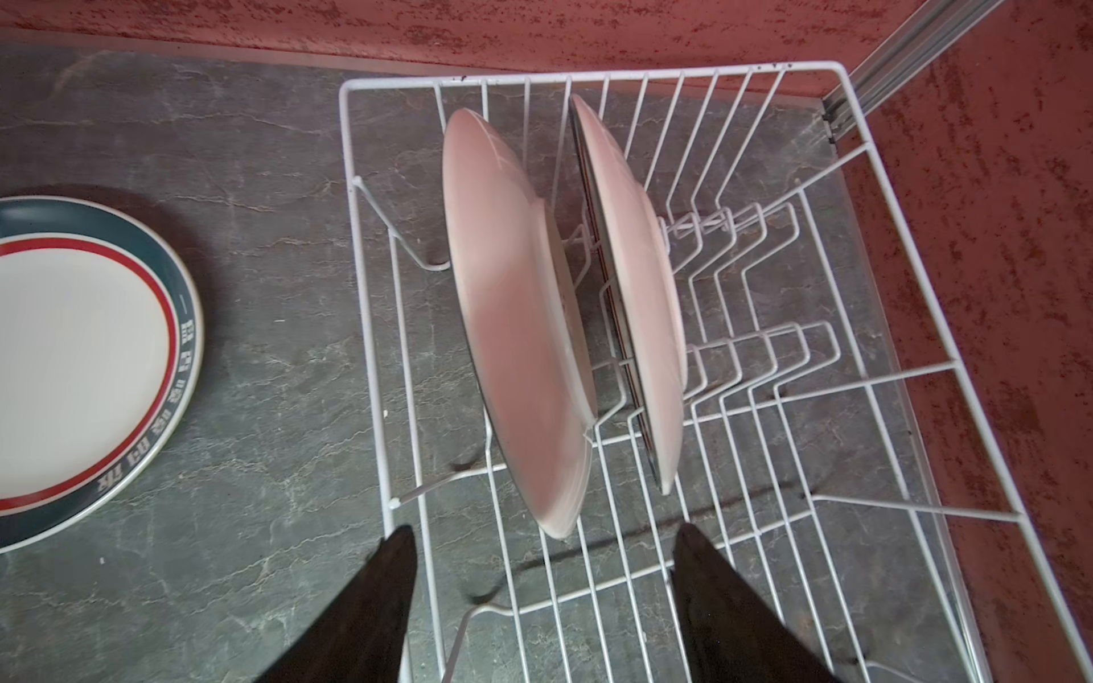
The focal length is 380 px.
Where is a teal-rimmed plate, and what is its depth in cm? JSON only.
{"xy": [100, 307], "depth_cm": 25.2}
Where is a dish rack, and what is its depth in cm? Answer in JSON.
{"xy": [738, 428], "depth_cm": 31.3}
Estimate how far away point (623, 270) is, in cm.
12.3
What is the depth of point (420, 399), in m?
0.280
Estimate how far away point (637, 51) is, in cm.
37.6
